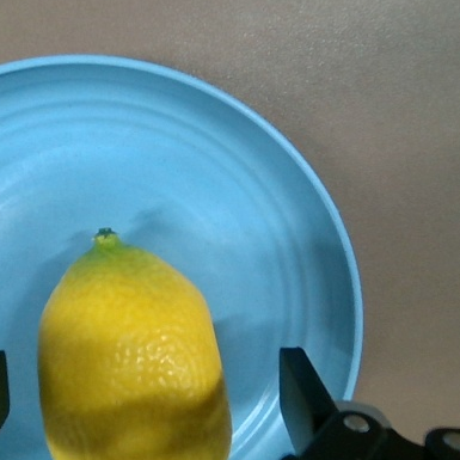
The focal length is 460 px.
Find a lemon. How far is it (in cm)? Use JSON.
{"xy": [130, 365], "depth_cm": 12.4}
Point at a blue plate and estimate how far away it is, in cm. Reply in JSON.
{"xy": [29, 185], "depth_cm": 16.5}
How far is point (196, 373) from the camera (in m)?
0.129
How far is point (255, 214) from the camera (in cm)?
16.9
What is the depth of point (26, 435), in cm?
17.4
